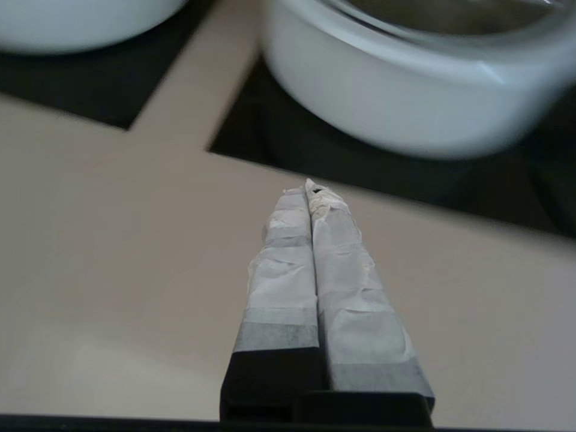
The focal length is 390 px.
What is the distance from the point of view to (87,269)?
0.303 m

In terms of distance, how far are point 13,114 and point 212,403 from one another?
1.112 feet

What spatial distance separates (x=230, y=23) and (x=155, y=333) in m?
0.376

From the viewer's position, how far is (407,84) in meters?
0.317

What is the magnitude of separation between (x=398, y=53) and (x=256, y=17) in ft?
0.836

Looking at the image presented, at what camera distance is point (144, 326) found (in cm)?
28.4

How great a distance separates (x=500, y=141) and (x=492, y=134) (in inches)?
1.17

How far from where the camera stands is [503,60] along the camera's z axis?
29.7 centimetres

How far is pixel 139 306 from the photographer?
0.956ft

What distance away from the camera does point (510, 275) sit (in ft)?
1.074

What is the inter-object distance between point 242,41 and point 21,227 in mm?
306

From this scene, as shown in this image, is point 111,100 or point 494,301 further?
point 111,100

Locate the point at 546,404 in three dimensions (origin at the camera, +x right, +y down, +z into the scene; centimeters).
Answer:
(18.5, 13.5, 27.8)

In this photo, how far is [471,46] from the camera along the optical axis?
30.1 centimetres

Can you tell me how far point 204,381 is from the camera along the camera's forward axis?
269 millimetres

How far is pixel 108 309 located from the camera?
289 mm

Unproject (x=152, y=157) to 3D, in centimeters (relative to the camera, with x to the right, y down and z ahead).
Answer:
(-12.8, -5.5, 36.2)

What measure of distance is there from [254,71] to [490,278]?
313 millimetres

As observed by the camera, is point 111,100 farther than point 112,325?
Yes

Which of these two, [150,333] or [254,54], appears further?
[254,54]

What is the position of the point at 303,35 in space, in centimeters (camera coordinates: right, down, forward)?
(1.4, -15.8, 33.8)
